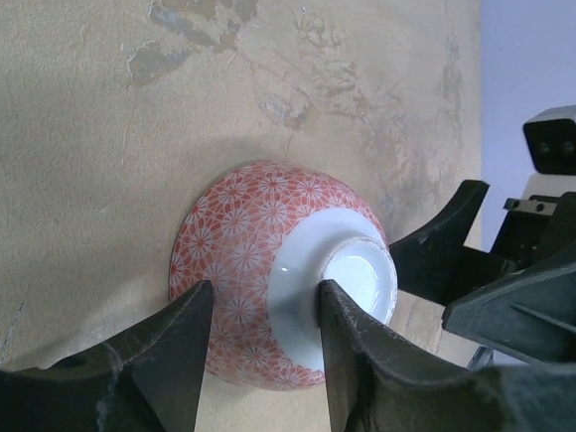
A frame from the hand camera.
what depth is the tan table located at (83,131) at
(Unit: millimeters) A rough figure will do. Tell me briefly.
I'd say 140 millimeters.
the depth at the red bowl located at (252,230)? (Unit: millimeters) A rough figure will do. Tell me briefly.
The camera is 150 millimeters from the red bowl located at (252,230).
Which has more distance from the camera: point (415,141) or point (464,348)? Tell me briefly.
Point (464,348) is further.
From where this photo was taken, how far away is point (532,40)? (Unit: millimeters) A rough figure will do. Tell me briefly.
Roughly 569 millimeters.
